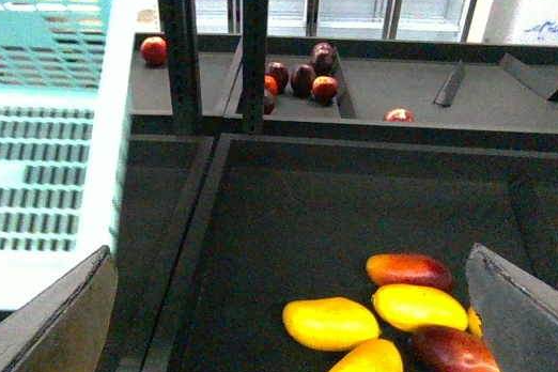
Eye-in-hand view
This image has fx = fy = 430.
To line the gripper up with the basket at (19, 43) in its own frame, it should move 24.7 cm left and 4.5 cm down.
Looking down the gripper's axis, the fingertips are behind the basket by 36.8 cm.
